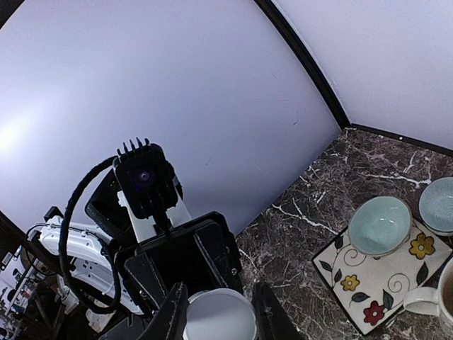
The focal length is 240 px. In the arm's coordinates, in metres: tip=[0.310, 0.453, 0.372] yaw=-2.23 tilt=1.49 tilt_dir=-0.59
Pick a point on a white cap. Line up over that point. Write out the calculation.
White cap: at (221, 314)
Spot straight below the gripper: below the picture
Offset right in the picture: about 0.004 m
Offset up in the picture: about -0.013 m, ignoring height (the point only appears above the landing spot because of the viewpoint)
Picture right, in the arm's axes = (cos(yaw), sin(yaw)) = (cos(-2.23), sin(-2.23)) = (-0.612, -0.790)
Picture up, in the arm's axes = (-sin(yaw), cos(yaw)) = (0.790, -0.612)
Move = offset right * picture right + offset up * picture up = 0.004 * (-0.612, -0.790) + (-0.013) * (0.790, -0.612) = (-0.013, 0.005) m
Target = tip + move = (0.310, 0.453) + (-0.013, 0.005) = (0.297, 0.458) m
Length of the move = sqrt((-0.013)^2 + 0.005^2) = 0.014 m
Lined up before the move (within 0.02 m)? 0.014 < 0.02, so yes
